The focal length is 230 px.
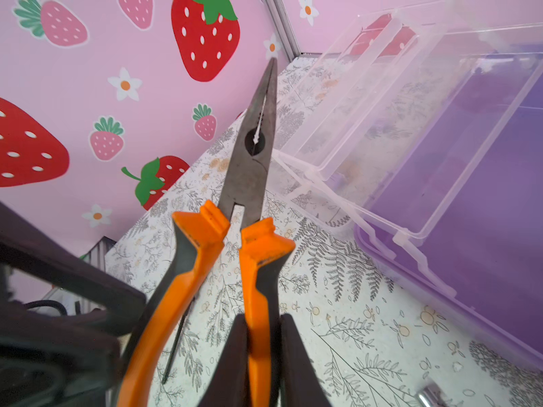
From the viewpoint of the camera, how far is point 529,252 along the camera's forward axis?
0.691ft

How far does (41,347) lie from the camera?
0.196 ft

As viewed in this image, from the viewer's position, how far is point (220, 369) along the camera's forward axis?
0.066m

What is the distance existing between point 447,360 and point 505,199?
0.159 meters

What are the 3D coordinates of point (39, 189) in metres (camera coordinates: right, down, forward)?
(-0.512, -0.030, 0.487)

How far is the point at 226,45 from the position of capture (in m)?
0.576

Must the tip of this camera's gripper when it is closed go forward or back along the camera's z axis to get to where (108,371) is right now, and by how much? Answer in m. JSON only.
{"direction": "back", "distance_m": 0.028}

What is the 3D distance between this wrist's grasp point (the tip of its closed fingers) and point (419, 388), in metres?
0.195

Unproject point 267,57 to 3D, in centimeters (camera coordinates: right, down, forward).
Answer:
(-1.3, -39.7, 65.0)

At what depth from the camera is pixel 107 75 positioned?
1.537ft

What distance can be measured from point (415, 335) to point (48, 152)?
69.3cm

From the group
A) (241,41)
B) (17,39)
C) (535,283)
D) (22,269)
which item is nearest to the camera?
(22,269)

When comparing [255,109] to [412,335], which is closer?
[255,109]

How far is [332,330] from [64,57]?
63.3 cm

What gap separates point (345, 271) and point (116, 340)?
252 millimetres

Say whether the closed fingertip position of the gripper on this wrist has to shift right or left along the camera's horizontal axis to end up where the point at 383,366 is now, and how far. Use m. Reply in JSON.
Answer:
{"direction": "right", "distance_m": 0.108}

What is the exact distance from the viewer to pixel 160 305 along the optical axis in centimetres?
7.9

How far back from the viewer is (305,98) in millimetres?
503

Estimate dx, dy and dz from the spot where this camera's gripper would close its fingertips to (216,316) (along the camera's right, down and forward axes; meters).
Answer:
(-0.076, 0.104, 0.233)

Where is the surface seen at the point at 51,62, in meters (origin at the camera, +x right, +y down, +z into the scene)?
(-0.418, -0.252, 0.414)

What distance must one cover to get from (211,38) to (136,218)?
49.0cm

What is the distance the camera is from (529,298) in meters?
0.197

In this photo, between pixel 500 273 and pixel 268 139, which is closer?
pixel 268 139

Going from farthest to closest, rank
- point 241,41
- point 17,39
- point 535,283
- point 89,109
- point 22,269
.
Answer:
point 241,41 > point 89,109 > point 17,39 > point 535,283 > point 22,269

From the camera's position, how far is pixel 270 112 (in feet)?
0.318

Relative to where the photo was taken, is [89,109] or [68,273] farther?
[89,109]

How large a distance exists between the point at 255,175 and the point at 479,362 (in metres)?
0.243
